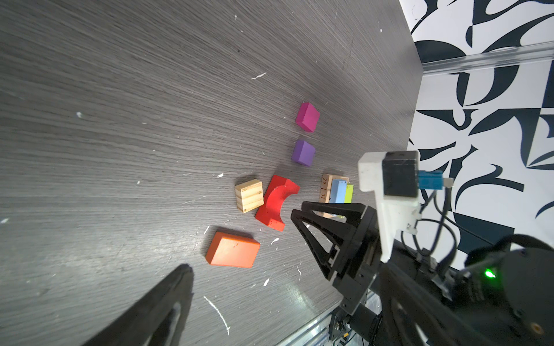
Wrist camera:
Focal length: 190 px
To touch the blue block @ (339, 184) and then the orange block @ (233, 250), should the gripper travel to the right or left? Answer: left
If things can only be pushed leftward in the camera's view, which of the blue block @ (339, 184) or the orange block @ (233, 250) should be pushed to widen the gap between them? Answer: the orange block
